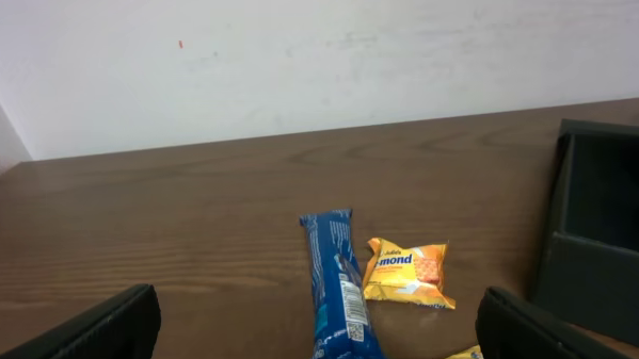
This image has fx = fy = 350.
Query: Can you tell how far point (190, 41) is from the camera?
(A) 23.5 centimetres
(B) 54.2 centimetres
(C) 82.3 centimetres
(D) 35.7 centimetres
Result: (B)
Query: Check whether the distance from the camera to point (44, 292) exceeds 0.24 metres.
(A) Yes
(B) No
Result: (A)
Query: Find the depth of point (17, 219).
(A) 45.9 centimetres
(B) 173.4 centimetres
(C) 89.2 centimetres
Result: (A)
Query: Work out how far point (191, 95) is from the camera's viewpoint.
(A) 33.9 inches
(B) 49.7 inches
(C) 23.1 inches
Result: (C)
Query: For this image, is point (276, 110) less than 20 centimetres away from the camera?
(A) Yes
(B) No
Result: (B)
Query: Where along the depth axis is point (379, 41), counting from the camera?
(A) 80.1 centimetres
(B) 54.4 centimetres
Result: (B)
